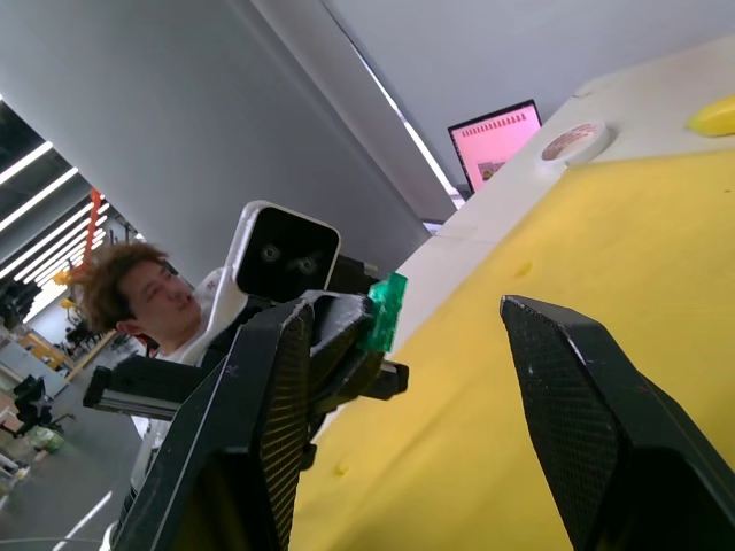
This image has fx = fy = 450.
- Of the point at (562,381) and the point at (118,388), which sits deeper in the scene?
- the point at (118,388)
- Farther one, the point at (165,406) or the point at (190,296)?
- the point at (190,296)
- Can you estimate how far the point at (281,439) is from the point at (118,388)?
- about 95 mm
- what is distance of the point at (233,281) to the camera
- about 195 mm
- Please tell me the depth of the point at (542,440) as seen from the camera.
- about 85 mm
